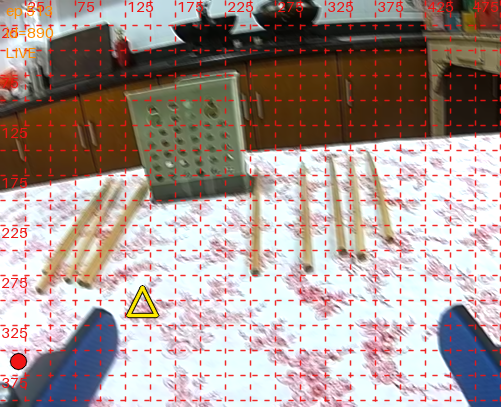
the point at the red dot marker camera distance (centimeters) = 23.9
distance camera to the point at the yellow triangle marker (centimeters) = 30.0
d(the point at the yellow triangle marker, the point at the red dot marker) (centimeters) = 11.7
